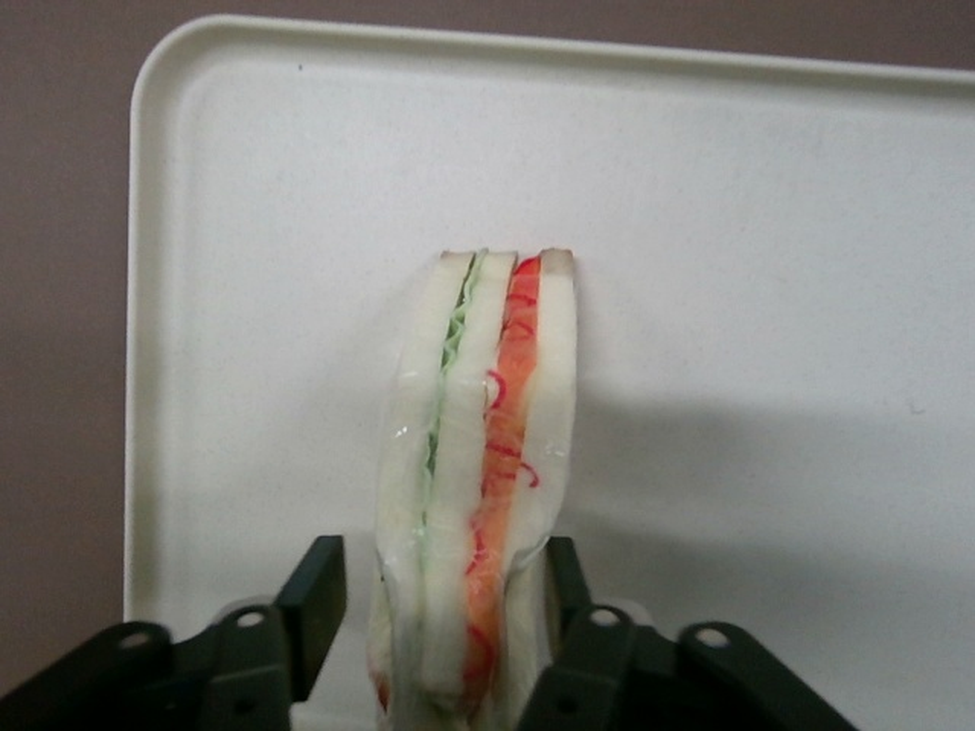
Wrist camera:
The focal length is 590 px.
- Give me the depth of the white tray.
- 20.8 centimeters
